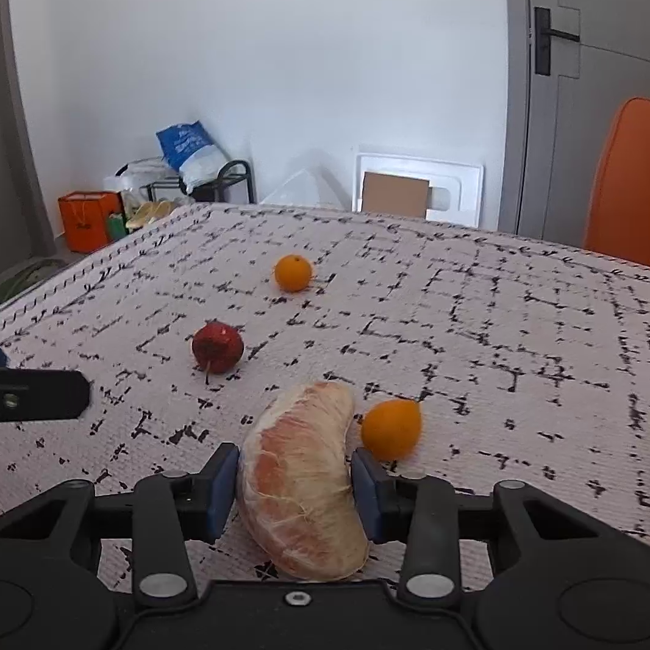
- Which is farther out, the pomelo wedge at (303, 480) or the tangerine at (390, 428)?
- The tangerine
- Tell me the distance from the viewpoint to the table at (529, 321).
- ~0.250 m
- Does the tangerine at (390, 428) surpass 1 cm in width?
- Yep
